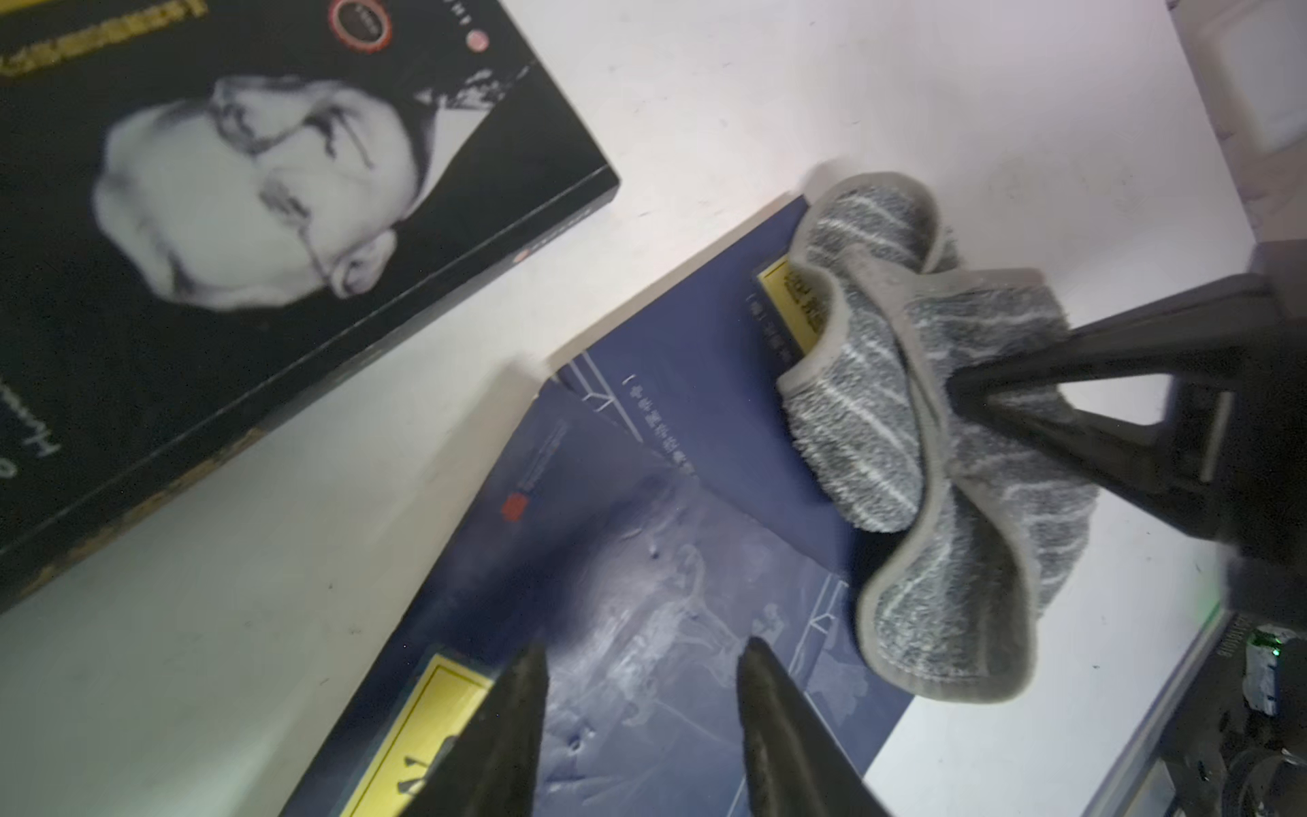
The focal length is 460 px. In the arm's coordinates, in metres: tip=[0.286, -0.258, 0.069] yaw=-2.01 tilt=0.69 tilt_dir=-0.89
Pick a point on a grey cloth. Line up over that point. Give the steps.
Grey cloth: at (982, 559)
Where the gripper would land: (593, 601)
Error right in the picture ≈ 0.145 m
Error up in the picture ≈ 0.006 m
Picture right, in the arm's axes = (cos(yaw), sin(yaw)) = (cos(-2.01), sin(-2.01)) = (-0.425, -0.905)
Picture up, in the arm's axes = (-sin(yaw), cos(yaw)) = (0.905, -0.425)
Move = error right × picture right + error up × picture up = 0.145 × (-0.425, -0.905) + 0.006 × (0.905, -0.425) = (-0.056, -0.134) m
Target = tip + move = (0.286, -0.258) + (-0.056, -0.134) = (0.230, -0.392) m
Length of the move = √((-0.056)² + (-0.134)²) = 0.145 m
Lined up before moving (within 0.02 m)? 0.145 ≥ 0.02, so no
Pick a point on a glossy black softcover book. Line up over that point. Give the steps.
Glossy black softcover book: at (274, 171)
Where the gripper would land: (593, 601)
Error right in the picture ≈ -0.092 m
Error up in the picture ≈ 0.113 m
Picture right, in the arm's axes = (cos(yaw), sin(yaw)) = (cos(-2.01), sin(-2.01)) = (-0.425, -0.905)
Picture up, in the arm's axes = (-sin(yaw), cos(yaw)) = (0.905, -0.425)
Move = error right × picture right + error up × picture up = -0.092 × (-0.425, -0.905) + 0.113 × (0.905, -0.425) = (0.141, 0.035) m
Target = tip + move = (0.286, -0.258) + (0.141, 0.035) = (0.427, -0.223) m
Length of the move = √(0.141² + 0.035²) = 0.145 m
Lined up before moving (within 0.02 m)? 0.145 ≥ 0.02, so no
